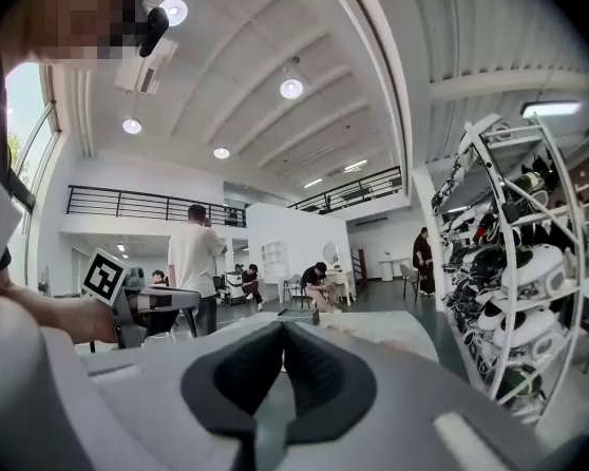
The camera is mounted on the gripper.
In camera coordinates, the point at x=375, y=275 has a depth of 5.84 metres.
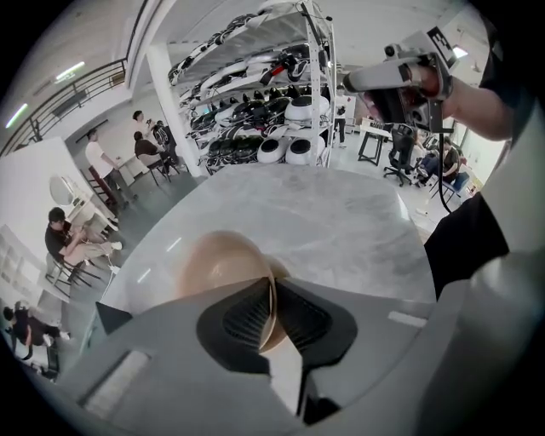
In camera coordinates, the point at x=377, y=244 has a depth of 0.20 metres.
